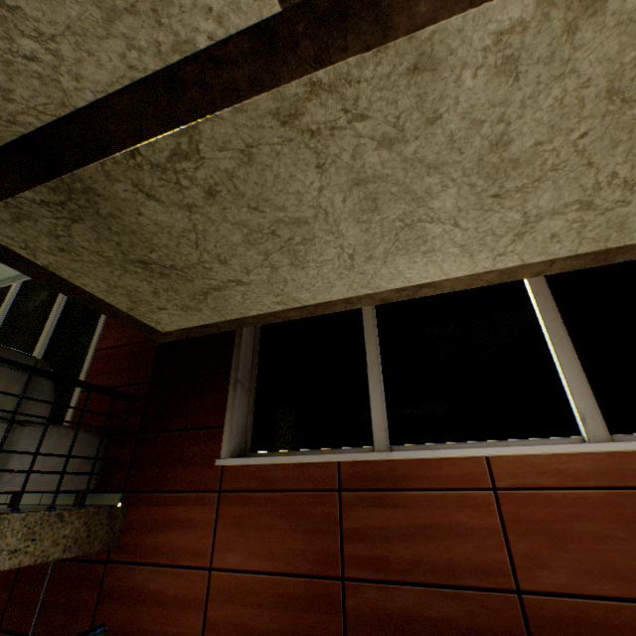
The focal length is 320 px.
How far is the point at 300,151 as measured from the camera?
5.03ft

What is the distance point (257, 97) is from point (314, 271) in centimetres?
123

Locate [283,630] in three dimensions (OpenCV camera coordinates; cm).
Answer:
(-22, 199, 202)

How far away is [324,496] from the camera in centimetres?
229

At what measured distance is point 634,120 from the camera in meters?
1.42

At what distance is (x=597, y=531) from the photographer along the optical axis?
1755 millimetres

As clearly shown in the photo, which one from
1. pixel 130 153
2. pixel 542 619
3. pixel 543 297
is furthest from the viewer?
pixel 543 297

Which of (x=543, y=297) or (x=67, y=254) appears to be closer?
(x=67, y=254)

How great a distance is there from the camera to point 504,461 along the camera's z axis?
2.03m

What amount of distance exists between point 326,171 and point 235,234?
73cm

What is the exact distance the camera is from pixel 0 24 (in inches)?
36.4

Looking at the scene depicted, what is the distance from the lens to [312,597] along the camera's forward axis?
6.72ft

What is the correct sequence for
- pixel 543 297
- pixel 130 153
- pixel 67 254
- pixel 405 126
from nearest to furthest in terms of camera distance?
pixel 405 126 < pixel 130 153 < pixel 67 254 < pixel 543 297

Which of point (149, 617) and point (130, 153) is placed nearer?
point (130, 153)

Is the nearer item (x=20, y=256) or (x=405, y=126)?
(x=405, y=126)

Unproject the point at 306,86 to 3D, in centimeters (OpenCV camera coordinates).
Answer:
(-5, -93, 129)

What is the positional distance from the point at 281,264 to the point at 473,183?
1.30 metres

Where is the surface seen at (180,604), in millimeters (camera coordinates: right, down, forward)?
(-990, 2062, 2287)

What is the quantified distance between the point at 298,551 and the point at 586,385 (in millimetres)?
2273

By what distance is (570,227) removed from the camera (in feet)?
6.56

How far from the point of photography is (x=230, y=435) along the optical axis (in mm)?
2721

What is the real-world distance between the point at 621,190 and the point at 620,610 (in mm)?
2192

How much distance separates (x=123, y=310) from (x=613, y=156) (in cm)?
355
